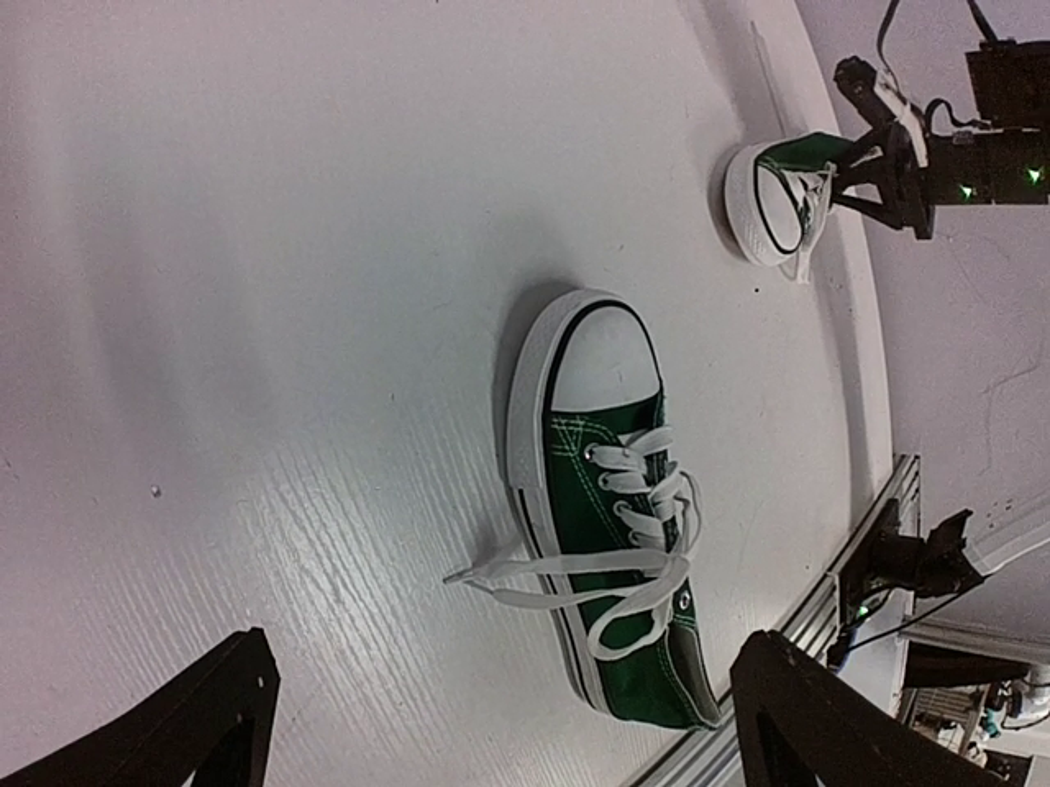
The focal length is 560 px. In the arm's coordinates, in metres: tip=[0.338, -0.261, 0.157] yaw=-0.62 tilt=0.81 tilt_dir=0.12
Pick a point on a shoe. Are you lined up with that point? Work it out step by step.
Shoe: pixel (607, 507)
Spot straight below the gripper: (290, 527)
Error right in the picture ≈ 0.142 m
Error up in the picture ≈ 0.002 m
Picture right, in the arm's axes = (cos(yaw), sin(yaw)) = (cos(-0.62), sin(-0.62)) = (0.814, -0.581)
Picture up, in the arm's axes = (-sin(yaw), cos(yaw)) = (0.581, 0.814)
Move = error right * picture right + error up * picture up = 0.142 * (0.814, -0.581) + 0.002 * (0.581, 0.814) = (0.117, -0.081) m
New position = tip + move = (0.338, -0.261) + (0.117, -0.081) = (0.455, -0.342) m
Distance to move = sqrt(0.117^2 + (-0.081)^2) = 0.142 m
Lined up (within 0.02 m)? 0.142 >= 0.02, so no
